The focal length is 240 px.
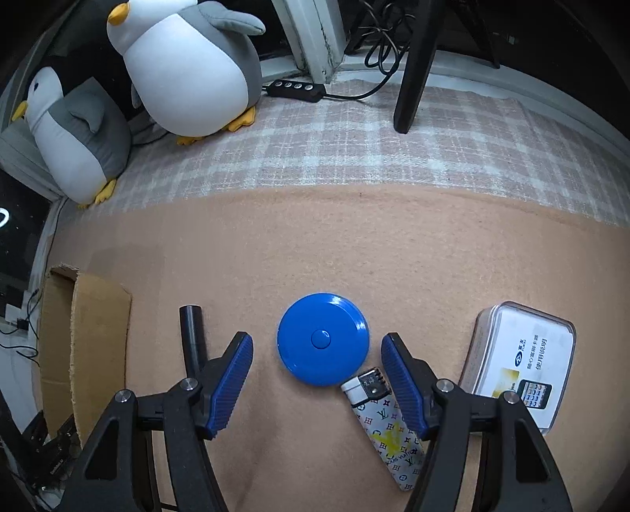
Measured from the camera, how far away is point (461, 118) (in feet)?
0.530

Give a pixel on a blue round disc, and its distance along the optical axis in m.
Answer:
(323, 339), 0.125 m

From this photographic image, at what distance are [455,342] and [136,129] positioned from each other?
1.710ft

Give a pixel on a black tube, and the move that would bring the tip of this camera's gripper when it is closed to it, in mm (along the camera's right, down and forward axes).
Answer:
[193,339], offset (-83, 7, 14)

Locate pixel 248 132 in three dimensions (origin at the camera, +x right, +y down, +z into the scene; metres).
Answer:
(-0.068, -0.142, 0.209)

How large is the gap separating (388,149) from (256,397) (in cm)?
20.2

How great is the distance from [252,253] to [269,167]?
0.077 metres

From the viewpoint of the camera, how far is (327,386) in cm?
13.1

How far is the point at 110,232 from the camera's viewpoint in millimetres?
228

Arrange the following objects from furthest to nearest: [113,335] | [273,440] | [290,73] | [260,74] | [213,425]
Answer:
[290,73] > [260,74] > [113,335] > [273,440] > [213,425]

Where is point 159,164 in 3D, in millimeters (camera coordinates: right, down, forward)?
(-199, -139, 238)

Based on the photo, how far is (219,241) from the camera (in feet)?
0.572

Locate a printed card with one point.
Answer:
(520, 362)

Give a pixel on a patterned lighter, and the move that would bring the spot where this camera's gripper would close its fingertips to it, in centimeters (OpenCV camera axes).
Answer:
(386,425), offset (3.6, 4.5, -2.2)

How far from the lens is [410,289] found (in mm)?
135

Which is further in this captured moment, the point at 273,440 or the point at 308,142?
the point at 308,142

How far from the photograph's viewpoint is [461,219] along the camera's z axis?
0.451 feet

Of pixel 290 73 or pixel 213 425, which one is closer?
pixel 213 425

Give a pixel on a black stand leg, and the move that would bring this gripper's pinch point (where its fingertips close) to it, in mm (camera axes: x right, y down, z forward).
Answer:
(414, 79), offset (71, -180, -3)

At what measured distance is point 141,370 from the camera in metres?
0.163

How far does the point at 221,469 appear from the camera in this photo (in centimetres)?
12.7

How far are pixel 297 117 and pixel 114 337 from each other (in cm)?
26.6
